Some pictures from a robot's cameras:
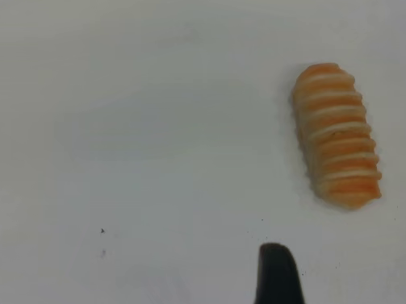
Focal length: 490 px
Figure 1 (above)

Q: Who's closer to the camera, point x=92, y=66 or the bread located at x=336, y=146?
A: the bread located at x=336, y=146
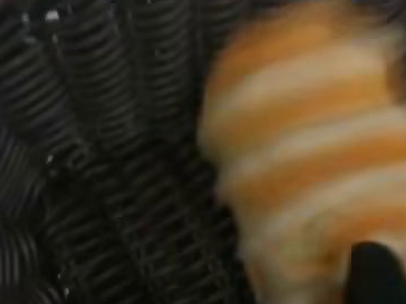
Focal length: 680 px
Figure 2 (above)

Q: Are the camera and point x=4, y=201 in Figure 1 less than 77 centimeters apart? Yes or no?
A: yes
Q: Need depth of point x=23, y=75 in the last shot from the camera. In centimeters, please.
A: 23.9 centimeters
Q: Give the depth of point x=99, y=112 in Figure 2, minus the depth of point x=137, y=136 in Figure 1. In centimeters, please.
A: -24.8 centimeters
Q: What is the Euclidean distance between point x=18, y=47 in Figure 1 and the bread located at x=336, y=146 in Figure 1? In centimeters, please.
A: 35.3 centimeters
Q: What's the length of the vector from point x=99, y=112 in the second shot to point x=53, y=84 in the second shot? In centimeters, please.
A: 2.1 centimeters
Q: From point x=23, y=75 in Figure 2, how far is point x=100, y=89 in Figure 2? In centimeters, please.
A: 2.8 centimeters
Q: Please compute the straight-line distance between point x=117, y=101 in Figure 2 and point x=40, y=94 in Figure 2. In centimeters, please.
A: 2.8 centimeters
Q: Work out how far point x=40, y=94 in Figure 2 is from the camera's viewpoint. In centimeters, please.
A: 24.5 centimeters
